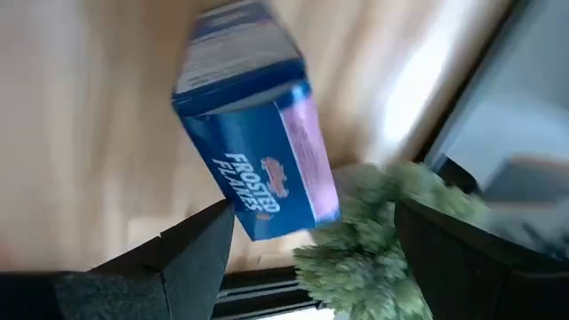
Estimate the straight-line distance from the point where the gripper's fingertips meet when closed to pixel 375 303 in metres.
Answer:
0.13

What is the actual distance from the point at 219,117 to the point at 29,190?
0.20 metres

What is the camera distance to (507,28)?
25.7 cm

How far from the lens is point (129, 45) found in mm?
171

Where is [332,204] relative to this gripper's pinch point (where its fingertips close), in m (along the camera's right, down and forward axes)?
(0.005, -0.002, 0.001)

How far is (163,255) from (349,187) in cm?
18.1

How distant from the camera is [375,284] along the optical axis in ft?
0.65

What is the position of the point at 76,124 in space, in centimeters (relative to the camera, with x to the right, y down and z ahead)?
(-13.8, -2.3, 18.5)

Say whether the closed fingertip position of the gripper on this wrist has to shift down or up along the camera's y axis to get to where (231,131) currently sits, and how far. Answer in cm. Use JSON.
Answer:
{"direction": "up", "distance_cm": 2.7}

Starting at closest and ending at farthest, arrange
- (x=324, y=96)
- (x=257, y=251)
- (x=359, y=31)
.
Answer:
(x=359, y=31)
(x=324, y=96)
(x=257, y=251)

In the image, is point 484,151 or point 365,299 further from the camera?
point 484,151

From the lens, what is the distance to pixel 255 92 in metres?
0.08

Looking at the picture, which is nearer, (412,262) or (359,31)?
(412,262)

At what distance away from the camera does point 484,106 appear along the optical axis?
0.969 feet

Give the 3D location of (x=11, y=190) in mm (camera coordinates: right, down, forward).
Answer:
(-187, 20, 192)

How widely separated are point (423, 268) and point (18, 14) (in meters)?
0.22

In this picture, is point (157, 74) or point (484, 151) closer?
point (157, 74)

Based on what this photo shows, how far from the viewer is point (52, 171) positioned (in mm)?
195

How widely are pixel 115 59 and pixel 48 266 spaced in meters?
0.18

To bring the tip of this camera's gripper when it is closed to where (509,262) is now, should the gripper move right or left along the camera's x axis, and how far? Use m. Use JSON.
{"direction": "right", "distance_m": 0.035}

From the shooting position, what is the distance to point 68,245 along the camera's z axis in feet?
0.76

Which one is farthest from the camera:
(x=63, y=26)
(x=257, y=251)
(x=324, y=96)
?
(x=257, y=251)

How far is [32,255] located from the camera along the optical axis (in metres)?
0.22

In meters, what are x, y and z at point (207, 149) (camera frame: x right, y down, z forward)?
(-0.025, -0.003, 0.090)

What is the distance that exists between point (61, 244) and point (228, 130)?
0.757ft

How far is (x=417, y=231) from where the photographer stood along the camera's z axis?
0.09 metres

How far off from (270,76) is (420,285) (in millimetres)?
79
